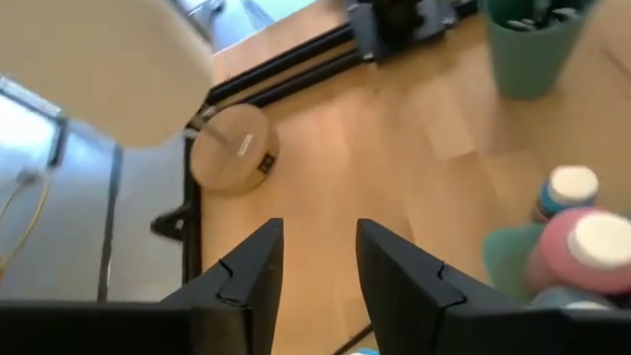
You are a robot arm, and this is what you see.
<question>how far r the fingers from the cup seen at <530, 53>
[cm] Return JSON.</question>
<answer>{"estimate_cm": 31.9}</answer>
